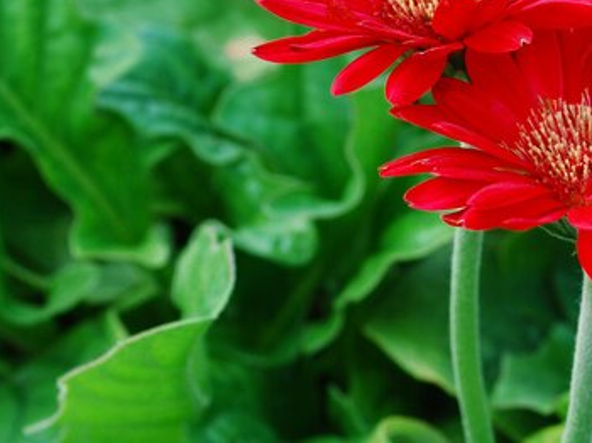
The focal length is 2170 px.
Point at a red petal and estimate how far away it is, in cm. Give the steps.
Pixel: (447, 164)
Edges: (383, 164), (501, 164)
Apparent size = 501 - 383 = 118 px
Real size ~ 2.8 cm
Depth = focal length * real size / apparent size = 2170 * 2.8 / 118 = 51.5 cm
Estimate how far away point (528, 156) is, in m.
0.537
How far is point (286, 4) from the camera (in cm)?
53.5
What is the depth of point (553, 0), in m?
0.520
